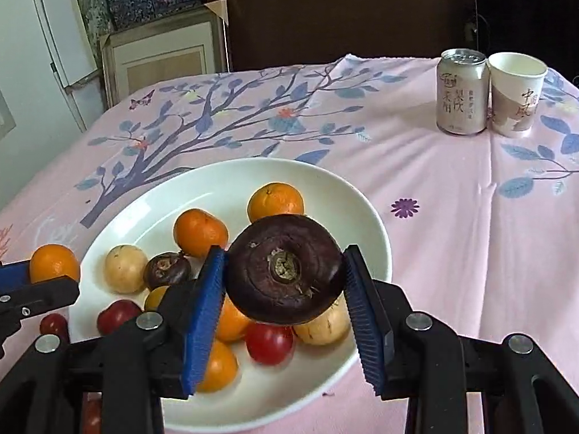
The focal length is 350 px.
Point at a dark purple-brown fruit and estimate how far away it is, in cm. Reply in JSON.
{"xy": [284, 275], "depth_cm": 10.4}
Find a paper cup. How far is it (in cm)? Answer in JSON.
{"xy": [519, 95], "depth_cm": 31.5}
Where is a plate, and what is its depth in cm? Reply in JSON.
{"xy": [262, 394], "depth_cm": 18.0}
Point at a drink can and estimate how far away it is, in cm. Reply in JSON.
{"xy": [462, 74], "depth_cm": 34.0}
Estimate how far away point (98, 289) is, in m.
0.262
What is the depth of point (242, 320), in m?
0.209
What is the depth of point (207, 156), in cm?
44.5
